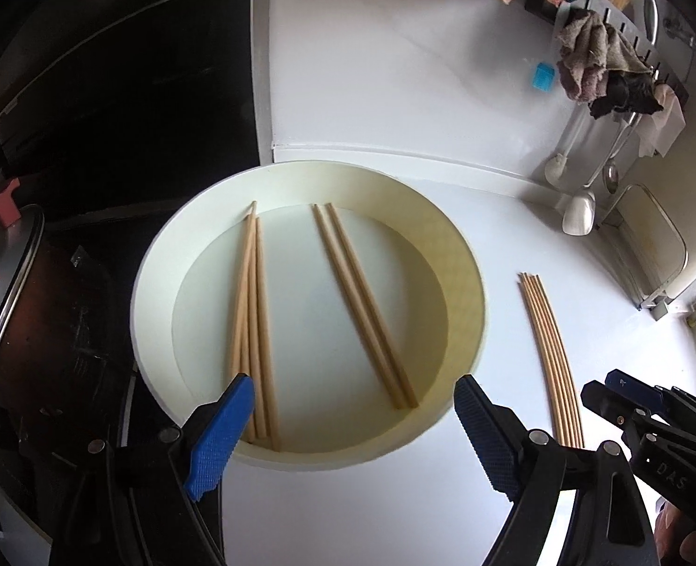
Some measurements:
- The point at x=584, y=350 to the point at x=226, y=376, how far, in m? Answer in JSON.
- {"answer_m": 0.421}
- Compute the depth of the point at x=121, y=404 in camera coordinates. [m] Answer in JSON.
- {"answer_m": 0.196}
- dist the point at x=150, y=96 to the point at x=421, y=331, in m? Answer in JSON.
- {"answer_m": 0.400}
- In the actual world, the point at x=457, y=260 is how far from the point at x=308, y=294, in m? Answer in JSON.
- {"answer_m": 0.141}
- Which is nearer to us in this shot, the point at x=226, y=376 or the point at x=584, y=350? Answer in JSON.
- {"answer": "point at x=226, y=376"}
